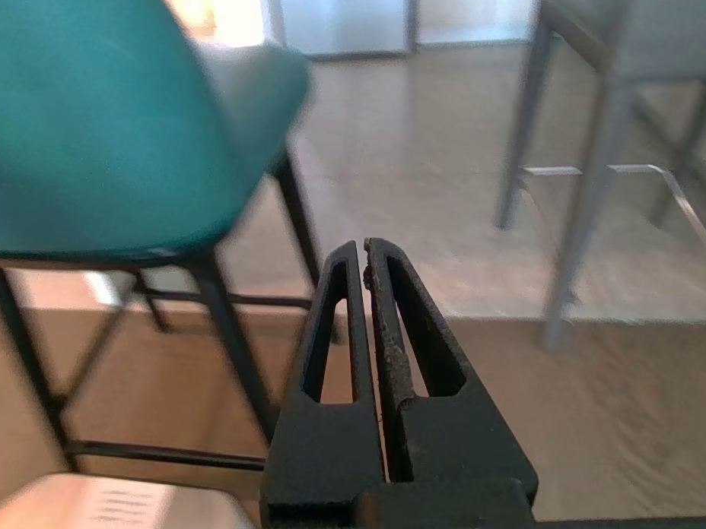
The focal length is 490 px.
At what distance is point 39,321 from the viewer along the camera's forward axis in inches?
44.66

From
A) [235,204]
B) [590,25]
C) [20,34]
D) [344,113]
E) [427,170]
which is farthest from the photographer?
[344,113]

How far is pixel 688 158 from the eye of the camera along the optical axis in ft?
3.81

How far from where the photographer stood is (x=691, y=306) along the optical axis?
107.8cm

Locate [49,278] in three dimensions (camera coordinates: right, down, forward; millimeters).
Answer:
(-808, 37, 1251)

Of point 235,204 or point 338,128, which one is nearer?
point 235,204

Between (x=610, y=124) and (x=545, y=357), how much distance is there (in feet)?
1.57

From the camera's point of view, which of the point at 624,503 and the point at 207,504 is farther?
the point at 624,503

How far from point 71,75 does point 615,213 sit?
135.6 centimetres

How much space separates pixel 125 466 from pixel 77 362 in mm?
301

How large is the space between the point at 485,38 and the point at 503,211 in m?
1.53

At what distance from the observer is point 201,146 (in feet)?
1.23

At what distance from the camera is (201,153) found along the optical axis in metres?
0.38

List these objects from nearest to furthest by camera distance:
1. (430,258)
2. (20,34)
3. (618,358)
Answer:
(20,34) → (618,358) → (430,258)

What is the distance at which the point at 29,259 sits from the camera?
42.6cm

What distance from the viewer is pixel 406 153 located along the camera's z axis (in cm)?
164.7

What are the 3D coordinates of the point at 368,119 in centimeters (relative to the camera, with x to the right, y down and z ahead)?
(5.5, -54.6, 185.5)

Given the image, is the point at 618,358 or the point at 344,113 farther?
the point at 344,113

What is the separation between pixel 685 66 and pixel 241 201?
609mm

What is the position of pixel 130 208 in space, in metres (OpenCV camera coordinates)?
(-0.176, -0.044, 0.377)

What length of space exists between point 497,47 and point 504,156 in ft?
3.33

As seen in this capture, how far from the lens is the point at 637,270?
1.17m

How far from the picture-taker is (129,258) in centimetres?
42.2
